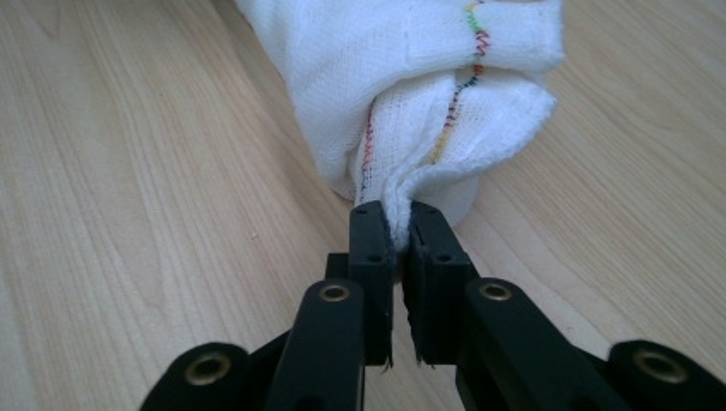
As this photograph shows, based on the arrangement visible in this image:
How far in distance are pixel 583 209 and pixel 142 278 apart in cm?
17.4

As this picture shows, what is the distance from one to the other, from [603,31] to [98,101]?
26.2cm

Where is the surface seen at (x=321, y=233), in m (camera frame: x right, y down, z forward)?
(-0.016, 0.011, 0.142)

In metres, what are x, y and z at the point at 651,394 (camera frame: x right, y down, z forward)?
(0.039, 0.025, 0.049)

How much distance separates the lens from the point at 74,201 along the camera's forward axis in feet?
0.45

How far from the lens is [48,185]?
5.50 inches

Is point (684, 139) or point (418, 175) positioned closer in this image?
point (418, 175)

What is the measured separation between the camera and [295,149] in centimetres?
15.7

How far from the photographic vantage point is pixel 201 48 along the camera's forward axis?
6.96 inches

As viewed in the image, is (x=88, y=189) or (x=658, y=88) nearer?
(x=88, y=189)

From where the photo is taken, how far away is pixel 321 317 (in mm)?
61

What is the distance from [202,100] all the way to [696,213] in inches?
8.73

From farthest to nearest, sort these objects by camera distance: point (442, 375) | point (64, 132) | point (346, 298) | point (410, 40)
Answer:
point (64, 132)
point (442, 375)
point (410, 40)
point (346, 298)

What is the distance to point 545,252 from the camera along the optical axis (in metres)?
0.15

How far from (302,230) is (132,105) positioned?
0.309 feet

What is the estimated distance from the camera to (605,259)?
14.8cm

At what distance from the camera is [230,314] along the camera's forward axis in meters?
0.13

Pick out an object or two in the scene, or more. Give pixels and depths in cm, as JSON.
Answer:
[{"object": "cloth", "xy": [420, 95], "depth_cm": 9.2}]
